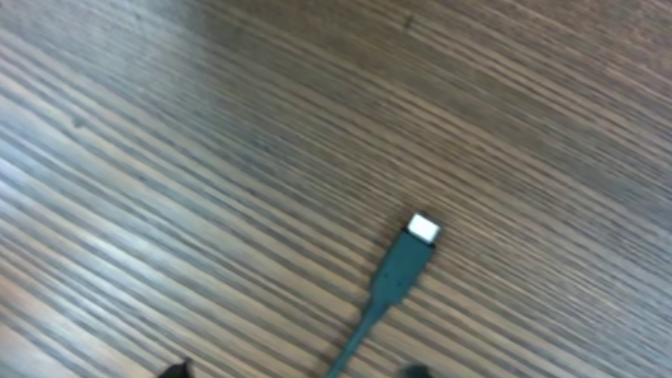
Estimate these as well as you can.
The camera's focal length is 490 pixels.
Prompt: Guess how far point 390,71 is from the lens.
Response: 147 mm

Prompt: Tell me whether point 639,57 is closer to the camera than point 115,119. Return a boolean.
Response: true

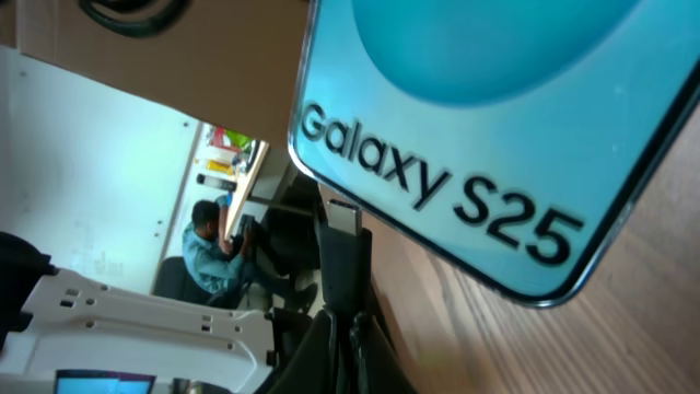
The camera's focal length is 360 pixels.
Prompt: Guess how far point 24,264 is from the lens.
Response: 259 mm

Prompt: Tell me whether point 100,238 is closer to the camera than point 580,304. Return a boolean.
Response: false

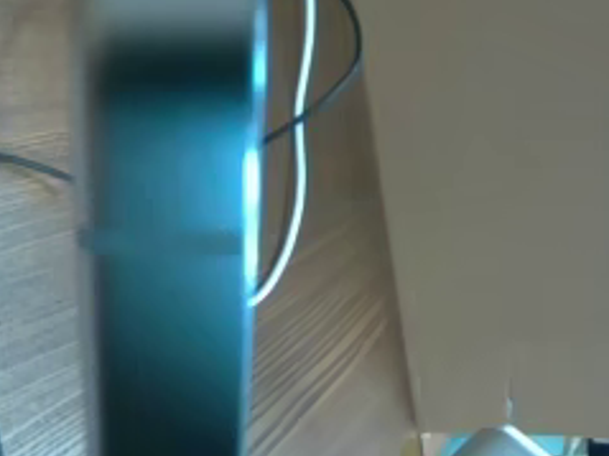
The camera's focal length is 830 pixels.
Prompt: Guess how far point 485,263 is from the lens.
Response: 927 mm

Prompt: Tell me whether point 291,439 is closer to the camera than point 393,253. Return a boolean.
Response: true

